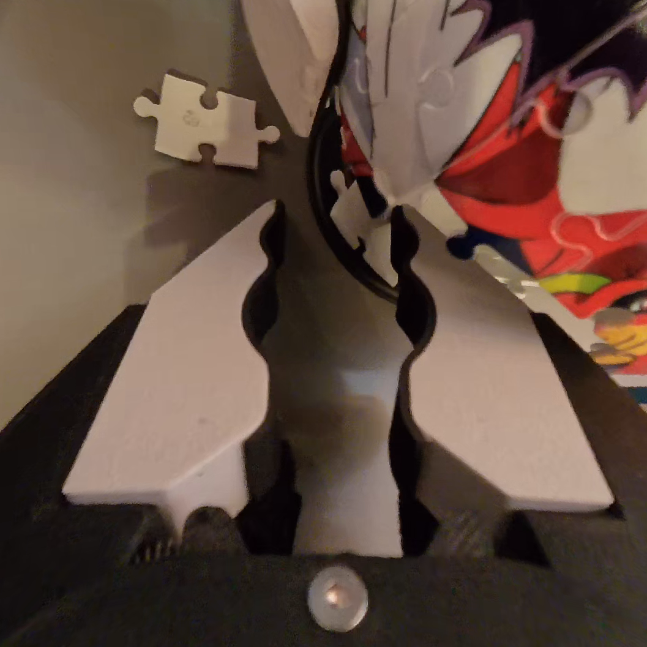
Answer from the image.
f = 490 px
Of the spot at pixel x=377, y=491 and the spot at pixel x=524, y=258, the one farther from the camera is the spot at pixel x=377, y=491.
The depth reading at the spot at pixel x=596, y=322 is 8 cm.
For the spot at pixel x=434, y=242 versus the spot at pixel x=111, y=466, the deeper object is the spot at pixel x=434, y=242.
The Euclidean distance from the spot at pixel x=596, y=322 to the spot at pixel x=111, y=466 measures 8 cm.
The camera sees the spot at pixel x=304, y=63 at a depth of 9 cm.
